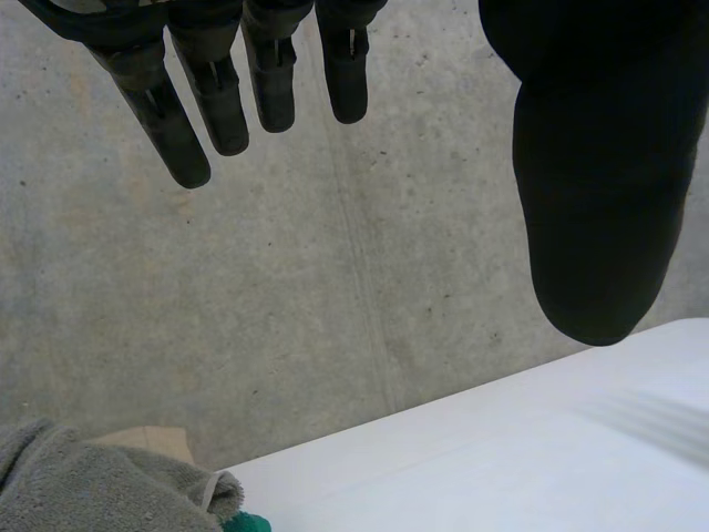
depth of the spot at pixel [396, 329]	72.6 centimetres
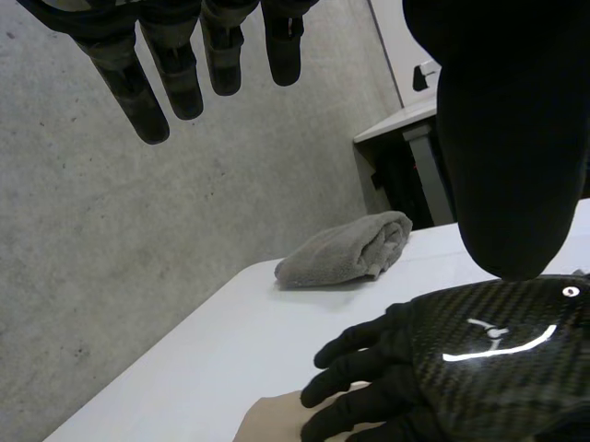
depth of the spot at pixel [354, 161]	168.4 centimetres
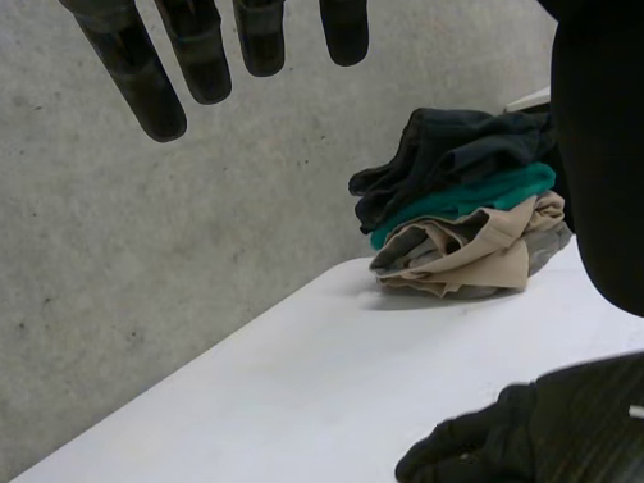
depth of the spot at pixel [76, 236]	66.3 centimetres
